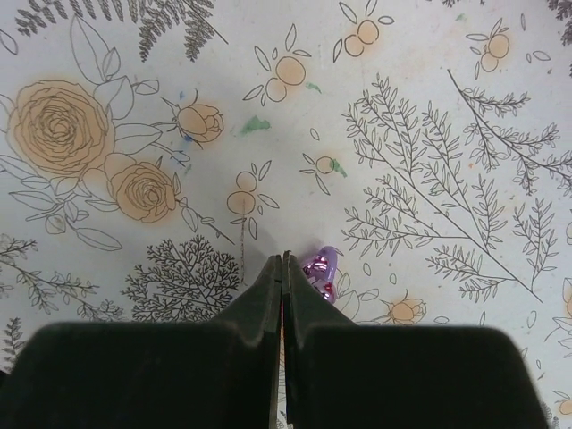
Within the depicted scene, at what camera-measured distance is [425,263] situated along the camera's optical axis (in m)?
0.180

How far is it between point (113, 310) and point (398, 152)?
0.154m

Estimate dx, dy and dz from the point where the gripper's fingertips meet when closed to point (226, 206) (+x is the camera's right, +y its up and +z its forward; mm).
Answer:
(-26, 24, 11)

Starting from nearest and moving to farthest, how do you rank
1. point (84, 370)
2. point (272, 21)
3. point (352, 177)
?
point (84, 370)
point (272, 21)
point (352, 177)

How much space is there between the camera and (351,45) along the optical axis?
148mm

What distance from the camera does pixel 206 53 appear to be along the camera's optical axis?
14.3 cm

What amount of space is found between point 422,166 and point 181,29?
0.121 m

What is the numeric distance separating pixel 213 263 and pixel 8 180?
9.3 centimetres

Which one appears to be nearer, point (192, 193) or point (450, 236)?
point (192, 193)

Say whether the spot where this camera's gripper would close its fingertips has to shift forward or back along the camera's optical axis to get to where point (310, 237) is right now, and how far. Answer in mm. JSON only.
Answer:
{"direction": "forward", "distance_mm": 20}

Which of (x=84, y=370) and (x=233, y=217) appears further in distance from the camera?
(x=233, y=217)

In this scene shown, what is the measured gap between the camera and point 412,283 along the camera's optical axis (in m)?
0.182

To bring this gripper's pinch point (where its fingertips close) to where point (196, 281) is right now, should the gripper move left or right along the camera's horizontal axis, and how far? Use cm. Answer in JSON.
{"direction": "left", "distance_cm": 4.2}

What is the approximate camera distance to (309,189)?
163 mm

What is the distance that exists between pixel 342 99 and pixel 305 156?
0.097ft

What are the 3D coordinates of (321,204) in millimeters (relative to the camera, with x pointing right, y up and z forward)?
(16, 7, 165)

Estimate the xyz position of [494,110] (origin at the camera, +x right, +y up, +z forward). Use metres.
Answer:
(0.098, 0.051, 0.163)

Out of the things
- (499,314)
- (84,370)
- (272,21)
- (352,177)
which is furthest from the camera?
(499,314)

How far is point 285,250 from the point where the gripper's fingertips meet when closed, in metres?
0.020

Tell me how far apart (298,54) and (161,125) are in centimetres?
6.5

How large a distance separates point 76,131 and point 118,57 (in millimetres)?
35

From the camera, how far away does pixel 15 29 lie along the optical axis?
0.133 m

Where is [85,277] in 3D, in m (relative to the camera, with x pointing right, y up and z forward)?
(-0.093, -0.027, 0.161)

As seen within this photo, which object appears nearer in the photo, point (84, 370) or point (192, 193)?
point (84, 370)

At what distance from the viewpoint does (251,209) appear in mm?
162

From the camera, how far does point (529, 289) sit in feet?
0.628

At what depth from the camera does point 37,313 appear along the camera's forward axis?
0.163 m
